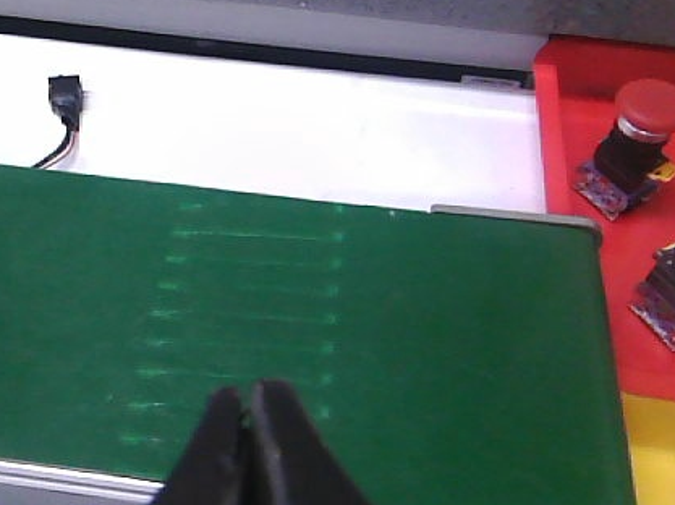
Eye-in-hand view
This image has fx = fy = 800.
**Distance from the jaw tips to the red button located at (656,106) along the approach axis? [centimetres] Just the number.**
30.9

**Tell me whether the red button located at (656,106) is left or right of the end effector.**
right

